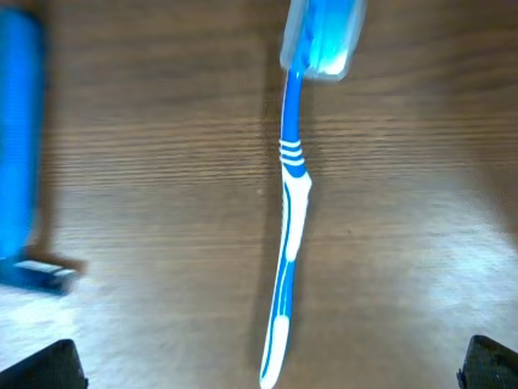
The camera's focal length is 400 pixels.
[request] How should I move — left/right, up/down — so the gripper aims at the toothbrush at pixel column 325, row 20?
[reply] 0.018m right and 0.074m up.
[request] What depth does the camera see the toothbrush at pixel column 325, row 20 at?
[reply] Around 0.137m.
